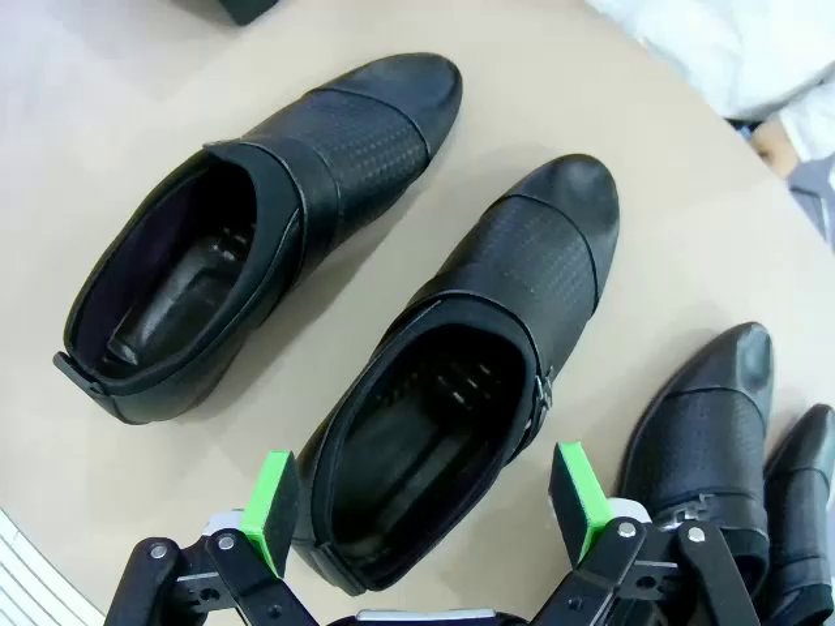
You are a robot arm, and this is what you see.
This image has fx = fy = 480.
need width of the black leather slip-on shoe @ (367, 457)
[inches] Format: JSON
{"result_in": 3.0}
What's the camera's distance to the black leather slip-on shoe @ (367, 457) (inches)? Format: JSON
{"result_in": 6.9}
